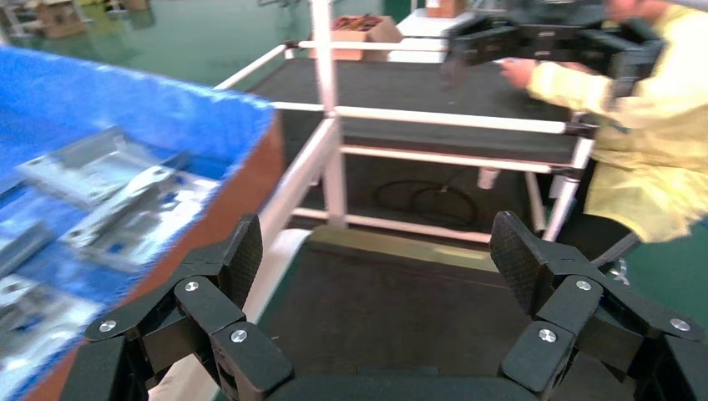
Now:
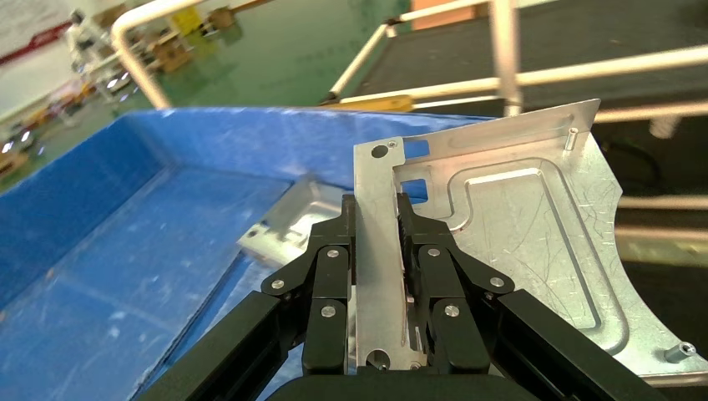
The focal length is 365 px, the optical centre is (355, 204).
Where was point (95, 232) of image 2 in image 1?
out of view
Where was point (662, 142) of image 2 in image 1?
[482, 191]
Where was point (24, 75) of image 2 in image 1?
out of view
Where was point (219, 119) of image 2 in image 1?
[32, 62]
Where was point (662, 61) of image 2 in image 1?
[472, 122]
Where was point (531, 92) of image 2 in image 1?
[380, 126]
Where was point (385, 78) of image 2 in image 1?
[269, 91]
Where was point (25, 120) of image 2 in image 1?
out of view
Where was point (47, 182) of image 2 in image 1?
out of view
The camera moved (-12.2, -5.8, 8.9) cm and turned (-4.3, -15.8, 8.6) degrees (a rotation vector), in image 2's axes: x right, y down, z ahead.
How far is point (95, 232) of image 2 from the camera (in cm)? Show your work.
Match in image 1: out of view, so can't triangulate
Depth ≈ 44.3 cm
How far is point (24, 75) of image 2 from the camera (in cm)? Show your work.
Match in image 1: out of view, so can't triangulate
Depth ≈ 364.9 cm
